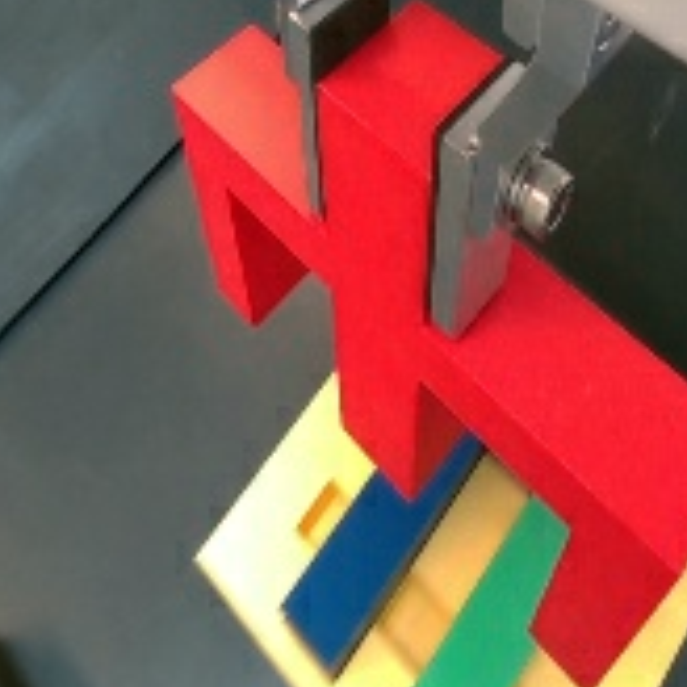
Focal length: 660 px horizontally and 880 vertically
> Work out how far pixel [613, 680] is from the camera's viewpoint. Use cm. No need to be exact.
Its depth is about 34 centimeters.
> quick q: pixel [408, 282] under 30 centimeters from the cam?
yes
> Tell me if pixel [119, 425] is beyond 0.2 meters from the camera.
yes
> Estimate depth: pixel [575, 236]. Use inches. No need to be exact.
Roughly 19 inches.
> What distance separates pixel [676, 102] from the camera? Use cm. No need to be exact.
Close to 36 centimeters.
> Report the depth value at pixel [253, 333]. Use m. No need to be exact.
That's 0.50 meters.
